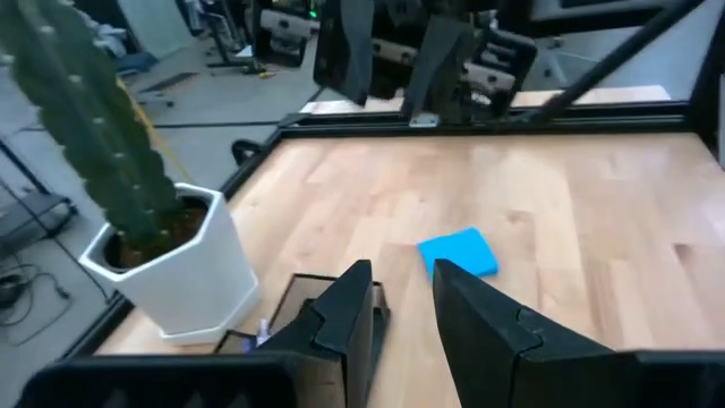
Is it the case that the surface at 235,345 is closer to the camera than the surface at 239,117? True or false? True
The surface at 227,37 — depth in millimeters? 4660 mm
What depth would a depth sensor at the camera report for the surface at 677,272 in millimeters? 380 mm
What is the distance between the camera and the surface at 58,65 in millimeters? 258 mm
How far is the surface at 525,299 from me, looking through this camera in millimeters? 388 mm
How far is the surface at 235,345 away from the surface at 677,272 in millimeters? 443 mm
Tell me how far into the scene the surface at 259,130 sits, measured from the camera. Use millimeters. 3010 mm
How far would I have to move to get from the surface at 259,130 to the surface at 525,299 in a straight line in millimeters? 2912 mm
